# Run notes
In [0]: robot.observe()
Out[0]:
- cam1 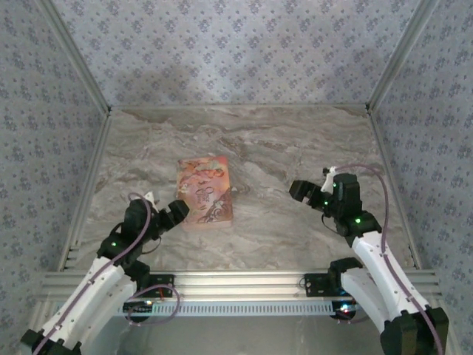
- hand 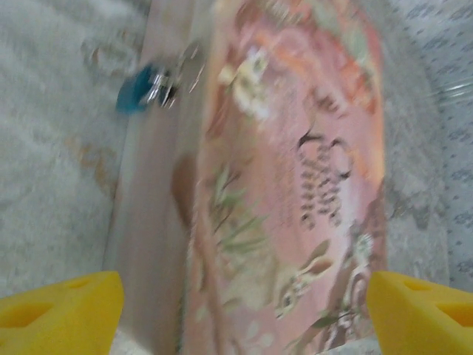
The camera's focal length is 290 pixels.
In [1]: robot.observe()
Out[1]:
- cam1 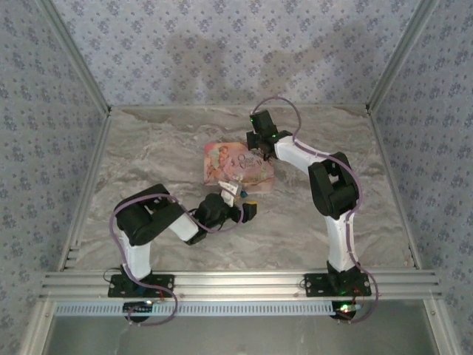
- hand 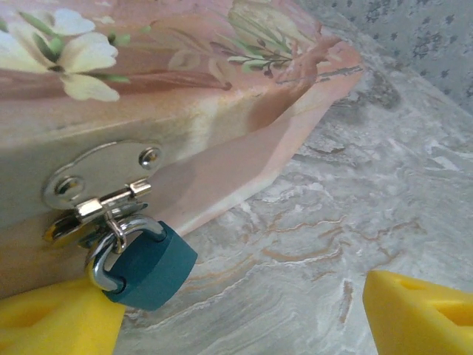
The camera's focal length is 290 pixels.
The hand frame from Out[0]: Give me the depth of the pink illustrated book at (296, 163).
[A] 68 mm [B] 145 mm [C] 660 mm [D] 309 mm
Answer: B
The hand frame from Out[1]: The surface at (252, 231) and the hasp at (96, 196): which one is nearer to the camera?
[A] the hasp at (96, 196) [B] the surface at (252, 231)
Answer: A
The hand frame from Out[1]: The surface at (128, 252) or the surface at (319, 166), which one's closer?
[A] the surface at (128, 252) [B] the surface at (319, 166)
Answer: A
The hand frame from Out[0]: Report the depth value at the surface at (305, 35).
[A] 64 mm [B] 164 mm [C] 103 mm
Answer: B
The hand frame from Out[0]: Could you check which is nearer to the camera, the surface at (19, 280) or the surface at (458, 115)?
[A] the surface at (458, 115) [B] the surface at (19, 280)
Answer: B
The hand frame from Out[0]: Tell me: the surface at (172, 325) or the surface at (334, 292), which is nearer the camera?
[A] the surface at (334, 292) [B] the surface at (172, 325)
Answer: B
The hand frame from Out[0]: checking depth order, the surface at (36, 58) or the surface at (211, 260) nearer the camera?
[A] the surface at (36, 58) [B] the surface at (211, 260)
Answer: B
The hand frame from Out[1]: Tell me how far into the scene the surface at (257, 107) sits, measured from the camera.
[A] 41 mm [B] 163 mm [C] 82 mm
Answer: C
